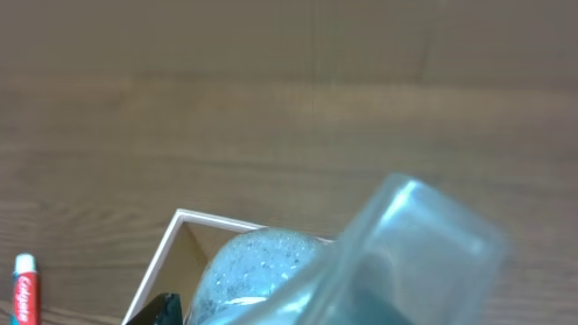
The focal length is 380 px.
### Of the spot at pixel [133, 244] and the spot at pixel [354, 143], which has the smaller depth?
The spot at pixel [133, 244].

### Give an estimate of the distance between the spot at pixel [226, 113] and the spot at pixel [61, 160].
23.5 cm.

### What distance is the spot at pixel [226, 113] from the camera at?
52.7 cm.

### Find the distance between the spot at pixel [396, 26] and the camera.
47.3 cm.

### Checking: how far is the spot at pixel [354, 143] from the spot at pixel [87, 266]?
34.1 cm.

